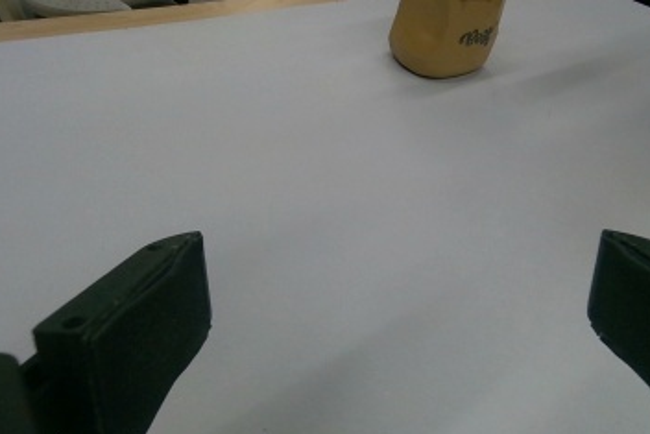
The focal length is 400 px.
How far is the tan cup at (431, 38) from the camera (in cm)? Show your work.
True size ≈ 7.9 cm
Edges: (390, 38), (493, 38)
Size in the image = 493 − 390 = 103 px
Depth = focal length × true size / size in the image = 400 × 7.9 / 103 = 30.7 cm
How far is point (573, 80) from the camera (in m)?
0.34
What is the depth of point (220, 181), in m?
0.21
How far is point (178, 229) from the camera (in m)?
0.19
